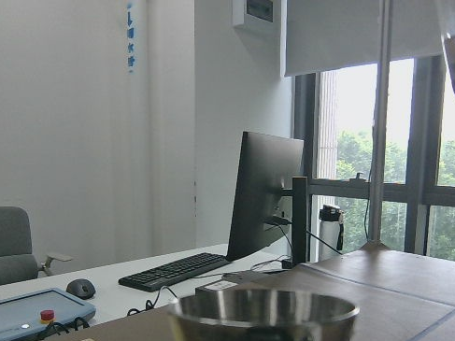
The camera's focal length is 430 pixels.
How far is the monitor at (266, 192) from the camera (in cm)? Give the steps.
Real size ≈ 31.3 cm
Opposite edges: (259, 250), (274, 137)
Size in pixels = √((274 - 259)² + (250 - 137)²) = 114 px
Depth = focal length × real size / size in pixels = 430 × 31.3 / 114 = 118.1 cm
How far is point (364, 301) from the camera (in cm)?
90.4
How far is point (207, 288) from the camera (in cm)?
108.3
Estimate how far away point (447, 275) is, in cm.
110.9
